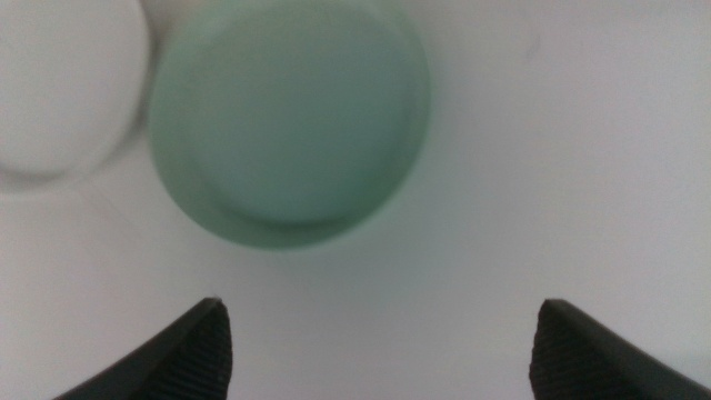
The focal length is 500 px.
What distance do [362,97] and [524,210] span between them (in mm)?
119

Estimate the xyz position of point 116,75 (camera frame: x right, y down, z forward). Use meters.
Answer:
(-0.156, -0.086, 0.340)

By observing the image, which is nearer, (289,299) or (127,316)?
(289,299)

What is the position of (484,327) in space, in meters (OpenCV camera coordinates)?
(0.076, 0.069, 0.280)

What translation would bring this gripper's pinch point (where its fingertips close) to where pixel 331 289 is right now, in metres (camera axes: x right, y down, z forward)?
(-0.017, 0.020, 0.184)

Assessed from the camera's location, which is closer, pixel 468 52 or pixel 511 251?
pixel 511 251

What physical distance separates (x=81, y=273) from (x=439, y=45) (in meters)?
0.28

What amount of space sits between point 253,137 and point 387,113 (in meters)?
0.09

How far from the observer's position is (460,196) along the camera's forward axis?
29.3 centimetres

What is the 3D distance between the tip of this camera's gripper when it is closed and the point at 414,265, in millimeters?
178

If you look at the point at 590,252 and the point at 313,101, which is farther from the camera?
the point at 313,101

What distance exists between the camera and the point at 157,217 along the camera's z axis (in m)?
0.34

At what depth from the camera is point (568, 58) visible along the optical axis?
0.29 meters

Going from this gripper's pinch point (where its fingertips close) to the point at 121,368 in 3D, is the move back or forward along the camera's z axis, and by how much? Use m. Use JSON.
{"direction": "back", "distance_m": 0.035}

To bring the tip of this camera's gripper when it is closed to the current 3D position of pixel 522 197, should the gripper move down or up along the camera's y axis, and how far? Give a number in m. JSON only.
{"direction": "up", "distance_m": 0.035}

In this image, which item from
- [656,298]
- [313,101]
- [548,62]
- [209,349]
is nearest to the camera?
[209,349]

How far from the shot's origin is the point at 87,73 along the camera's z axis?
0.35 m

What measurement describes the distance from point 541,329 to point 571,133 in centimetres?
20.4

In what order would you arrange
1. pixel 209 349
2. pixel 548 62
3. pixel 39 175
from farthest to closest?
pixel 39 175 → pixel 548 62 → pixel 209 349

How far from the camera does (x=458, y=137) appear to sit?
0.30m

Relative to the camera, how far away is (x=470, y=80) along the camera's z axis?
30.4 centimetres

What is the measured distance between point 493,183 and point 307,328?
14.0 cm

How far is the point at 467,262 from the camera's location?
0.29 meters

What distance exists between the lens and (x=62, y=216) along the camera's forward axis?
35.3 centimetres

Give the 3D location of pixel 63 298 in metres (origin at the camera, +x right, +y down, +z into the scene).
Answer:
(-0.193, 0.065, 0.343)

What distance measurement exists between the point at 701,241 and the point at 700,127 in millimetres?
61

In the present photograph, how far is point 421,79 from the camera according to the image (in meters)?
0.31
